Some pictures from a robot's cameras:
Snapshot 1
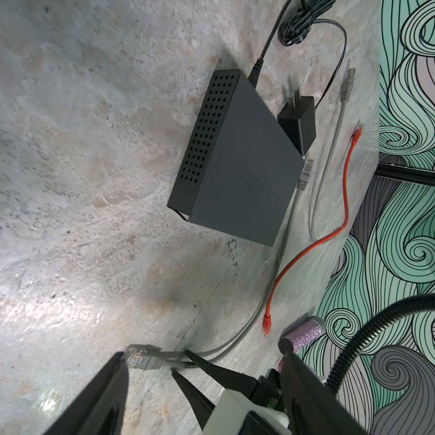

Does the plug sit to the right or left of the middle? right
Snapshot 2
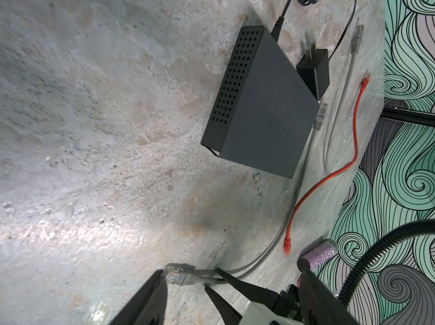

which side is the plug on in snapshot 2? right
